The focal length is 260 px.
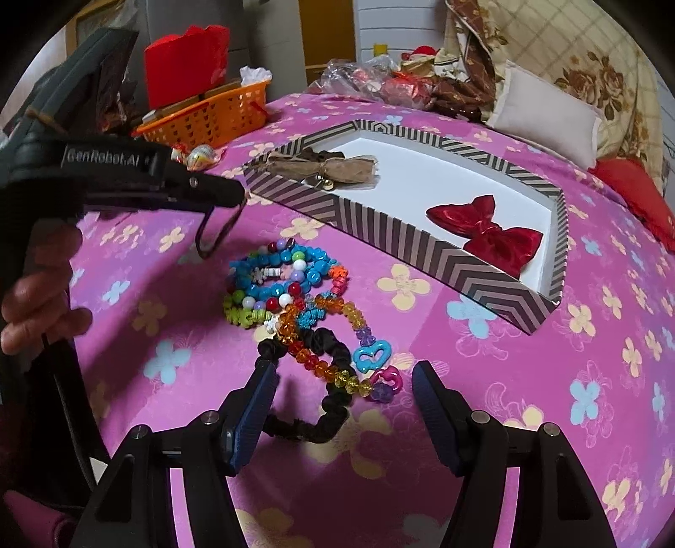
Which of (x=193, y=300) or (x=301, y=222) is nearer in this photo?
(x=193, y=300)

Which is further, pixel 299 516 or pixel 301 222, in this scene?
pixel 301 222

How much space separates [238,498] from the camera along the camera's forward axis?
100 millimetres

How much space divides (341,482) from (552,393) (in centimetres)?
14.2

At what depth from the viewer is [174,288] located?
196 millimetres

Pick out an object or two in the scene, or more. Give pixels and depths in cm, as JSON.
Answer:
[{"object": "orange basket", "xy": [211, 114], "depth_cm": 37.9}, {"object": "brown bow", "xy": [333, 167], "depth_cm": 25.0}, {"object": "black scrunchie", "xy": [333, 405], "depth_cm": 12.7}, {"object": "red bow", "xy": [490, 232], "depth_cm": 18.1}, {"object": "striped tray", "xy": [422, 249], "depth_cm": 17.0}]

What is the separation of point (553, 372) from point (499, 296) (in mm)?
69

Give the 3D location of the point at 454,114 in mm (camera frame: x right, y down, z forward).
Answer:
(381, -617, 639)

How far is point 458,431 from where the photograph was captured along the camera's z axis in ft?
0.222

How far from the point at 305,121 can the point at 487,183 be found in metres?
0.430

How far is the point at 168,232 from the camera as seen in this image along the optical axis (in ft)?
0.828

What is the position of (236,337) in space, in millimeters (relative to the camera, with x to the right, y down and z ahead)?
(-68, 25, 163)

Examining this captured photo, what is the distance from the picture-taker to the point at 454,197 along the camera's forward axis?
25.0cm

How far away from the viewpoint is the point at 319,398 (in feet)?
0.446

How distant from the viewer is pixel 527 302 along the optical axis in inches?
5.24

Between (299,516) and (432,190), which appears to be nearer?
(299,516)

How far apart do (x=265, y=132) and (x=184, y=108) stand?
0.193 meters

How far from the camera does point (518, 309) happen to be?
141 mm
